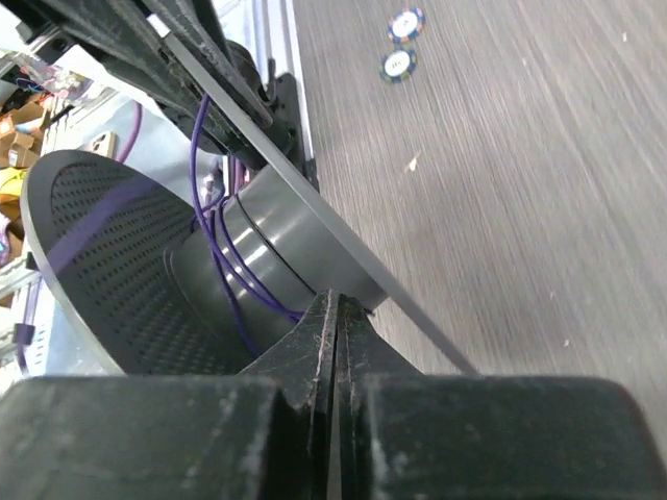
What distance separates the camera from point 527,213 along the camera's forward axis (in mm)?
337

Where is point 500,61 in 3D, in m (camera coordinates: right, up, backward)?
(0.148, 0.166, -0.392)

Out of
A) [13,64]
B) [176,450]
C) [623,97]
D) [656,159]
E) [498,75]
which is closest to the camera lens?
[176,450]

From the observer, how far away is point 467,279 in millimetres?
347

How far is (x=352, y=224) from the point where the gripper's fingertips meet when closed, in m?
0.278

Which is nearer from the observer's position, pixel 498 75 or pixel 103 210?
pixel 103 210

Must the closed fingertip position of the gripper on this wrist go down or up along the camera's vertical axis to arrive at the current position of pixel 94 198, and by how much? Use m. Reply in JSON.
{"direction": "up", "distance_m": 0.037}

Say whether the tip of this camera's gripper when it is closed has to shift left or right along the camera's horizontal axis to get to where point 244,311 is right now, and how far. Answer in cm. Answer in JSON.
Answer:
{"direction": "left", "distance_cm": 3.4}

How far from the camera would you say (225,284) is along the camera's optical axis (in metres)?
0.169

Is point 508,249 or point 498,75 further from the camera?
point 498,75

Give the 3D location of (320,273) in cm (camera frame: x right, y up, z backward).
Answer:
(-0.5, -0.9, -16.8)

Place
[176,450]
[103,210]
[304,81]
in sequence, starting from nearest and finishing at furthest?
[176,450] → [103,210] → [304,81]

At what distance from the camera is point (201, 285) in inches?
6.75

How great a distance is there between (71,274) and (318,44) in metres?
0.483

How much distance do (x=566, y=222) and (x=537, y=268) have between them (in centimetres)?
3.9

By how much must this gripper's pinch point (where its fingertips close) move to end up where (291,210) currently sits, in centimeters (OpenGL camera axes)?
(-1.7, 3.2, -2.0)

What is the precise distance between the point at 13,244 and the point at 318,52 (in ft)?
8.118

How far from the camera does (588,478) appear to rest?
0.096 ft

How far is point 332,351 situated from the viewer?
0.094 m

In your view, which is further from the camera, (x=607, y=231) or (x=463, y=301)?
(x=463, y=301)

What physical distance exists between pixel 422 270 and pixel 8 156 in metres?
3.241

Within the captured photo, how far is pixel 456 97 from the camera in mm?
405

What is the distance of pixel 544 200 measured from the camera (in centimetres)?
33.4

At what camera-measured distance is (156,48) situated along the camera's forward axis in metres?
0.146

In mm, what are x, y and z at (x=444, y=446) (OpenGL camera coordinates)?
(8, -14, -31)

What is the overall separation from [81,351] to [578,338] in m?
0.578

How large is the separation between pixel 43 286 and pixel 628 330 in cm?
76.1
